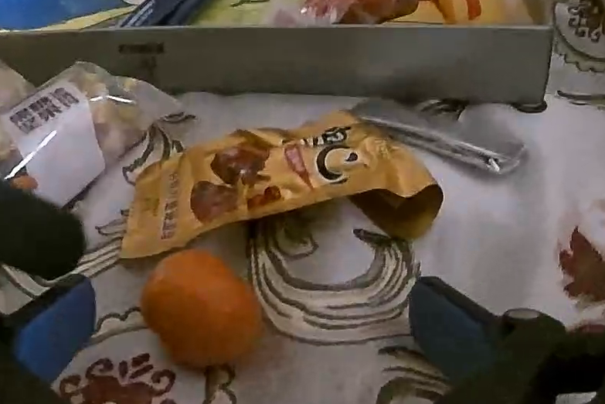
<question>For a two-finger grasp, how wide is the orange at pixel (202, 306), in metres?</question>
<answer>0.029 metres</answer>
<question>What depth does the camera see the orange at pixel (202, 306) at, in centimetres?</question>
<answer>14.7 centimetres</answer>
